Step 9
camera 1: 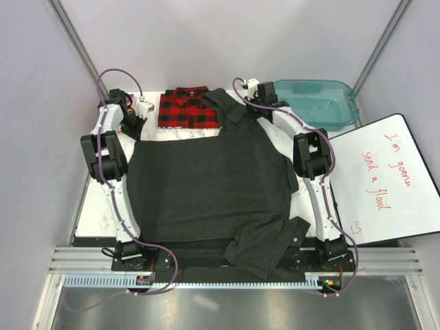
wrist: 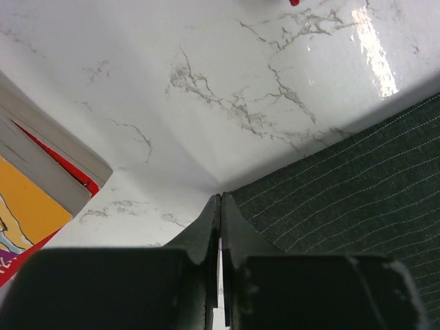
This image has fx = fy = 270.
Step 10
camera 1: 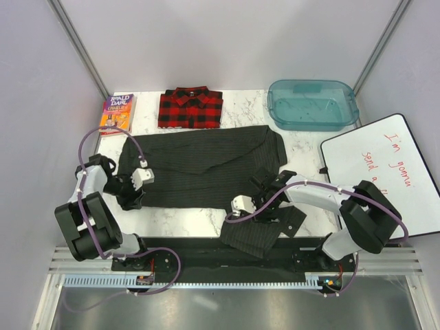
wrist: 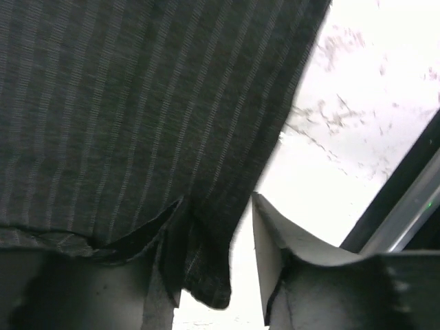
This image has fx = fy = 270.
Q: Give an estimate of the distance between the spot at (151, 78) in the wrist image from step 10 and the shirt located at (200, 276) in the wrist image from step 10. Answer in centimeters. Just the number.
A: 12.1
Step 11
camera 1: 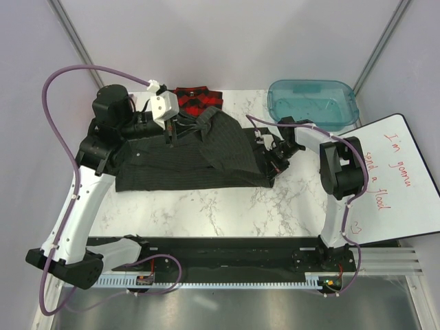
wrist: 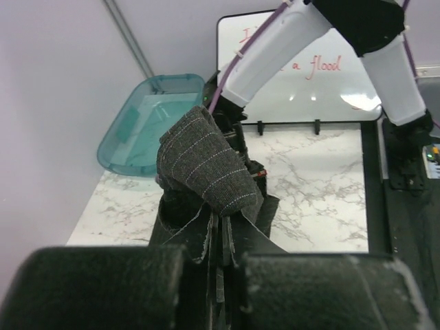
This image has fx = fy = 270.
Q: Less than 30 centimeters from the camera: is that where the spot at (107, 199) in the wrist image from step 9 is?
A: yes
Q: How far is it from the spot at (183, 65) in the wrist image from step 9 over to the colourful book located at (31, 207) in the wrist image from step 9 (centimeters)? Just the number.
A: 9.5
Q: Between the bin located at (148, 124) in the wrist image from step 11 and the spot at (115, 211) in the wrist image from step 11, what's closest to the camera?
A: spot at (115, 211) in the wrist image from step 11
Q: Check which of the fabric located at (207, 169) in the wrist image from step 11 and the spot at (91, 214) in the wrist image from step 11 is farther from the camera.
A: spot at (91, 214) in the wrist image from step 11
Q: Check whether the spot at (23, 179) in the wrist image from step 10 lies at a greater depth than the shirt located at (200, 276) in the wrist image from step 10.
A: no
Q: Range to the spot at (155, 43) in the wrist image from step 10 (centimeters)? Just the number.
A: 13.1
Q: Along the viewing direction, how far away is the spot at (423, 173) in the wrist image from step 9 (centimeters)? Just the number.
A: 14.4
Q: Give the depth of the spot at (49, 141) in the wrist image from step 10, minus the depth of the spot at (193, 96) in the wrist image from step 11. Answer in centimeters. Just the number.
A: -75.4
